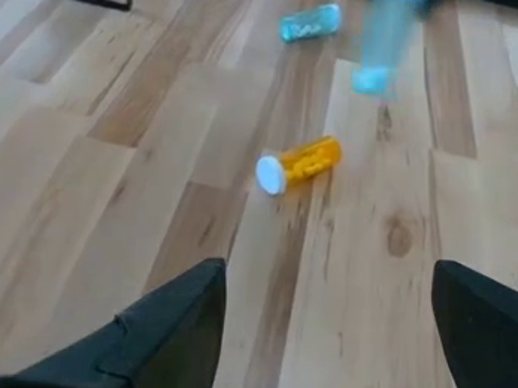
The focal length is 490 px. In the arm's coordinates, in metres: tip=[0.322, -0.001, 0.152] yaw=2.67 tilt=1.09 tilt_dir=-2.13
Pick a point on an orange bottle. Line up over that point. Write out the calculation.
Orange bottle: pixel (299, 164)
Going straight down, the gripper lands: below the picture
Error right in the picture ≈ 0.015 m
Error up in the picture ≈ 0.192 m
Picture right, in the arm's axes = (cos(yaw), sin(yaw)) = (cos(2.67), sin(2.67)) = (-0.891, 0.454)
Picture up, in the arm's axes = (-sin(yaw), cos(yaw)) = (-0.454, -0.891)
Move = error right · picture right + error up · picture up = 0.015 · (-0.891, 0.454) + 0.192 · (-0.454, -0.891) = (-0.101, -0.164) m
Goal = tip + move = (0.322, -0.001) + (-0.101, -0.164) = (0.221, -0.165) m
Length of the move = √((-0.101)² + (-0.164)²) = 0.193 m
Lined up already (within 0.02 m)? 0.193 ≥ 0.02, so no
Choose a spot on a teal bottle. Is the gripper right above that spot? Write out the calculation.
Teal bottle: pixel (309, 23)
Going straight down, the gripper lands: below the picture
Error right in the picture ≈ 0.027 m
Error up in the picture ≈ 0.390 m
Picture right, in the arm's axes = (cos(yaw), sin(yaw)) = (cos(2.67), sin(2.67)) = (-0.891, 0.454)
Picture up, in the arm's axes = (-sin(yaw), cos(yaw)) = (-0.454, -0.891)
Move = error right · picture right + error up · picture up = 0.027 · (-0.891, 0.454) + 0.390 · (-0.454, -0.891) = (-0.201, -0.335) m
Goal = tip + move = (0.322, -0.001) + (-0.201, -0.335) = (0.121, -0.336) m
Length of the move = √((-0.201)² + (-0.335)²) = 0.391 m
Lined up (within 0.02 m)? 0.391 ≥ 0.02, so no
